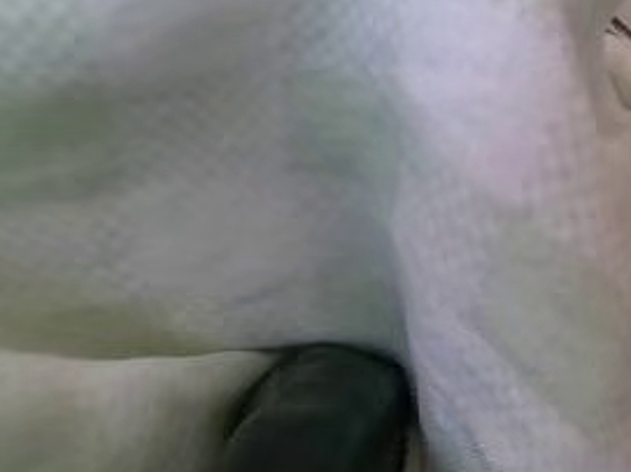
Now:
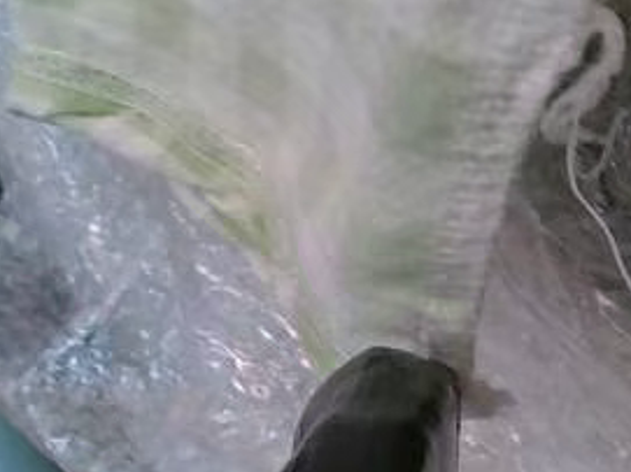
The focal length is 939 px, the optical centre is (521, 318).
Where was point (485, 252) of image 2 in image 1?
moved
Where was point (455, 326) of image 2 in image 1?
moved
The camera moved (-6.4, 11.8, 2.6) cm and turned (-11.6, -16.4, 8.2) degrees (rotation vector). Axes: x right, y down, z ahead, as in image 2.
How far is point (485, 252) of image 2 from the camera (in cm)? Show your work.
In image 1: it moved, so can't triangulate
Depth ≈ 8.8 cm
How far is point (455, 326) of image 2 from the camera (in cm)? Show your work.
In image 1: it moved, so can't triangulate
Depth ≈ 9.5 cm
